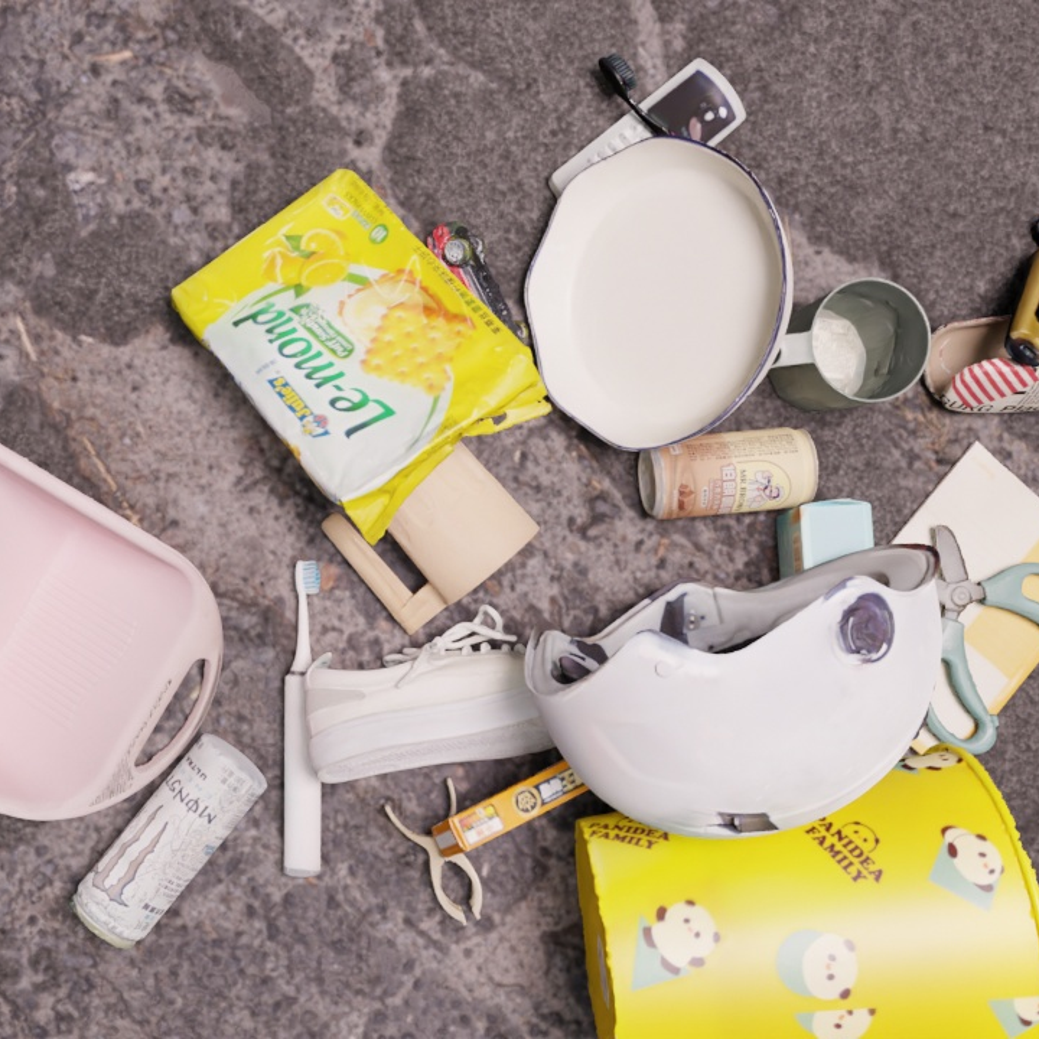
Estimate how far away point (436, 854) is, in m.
0.925
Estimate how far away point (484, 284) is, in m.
0.914
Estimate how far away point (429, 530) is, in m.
0.884
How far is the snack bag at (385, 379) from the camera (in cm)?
88.2
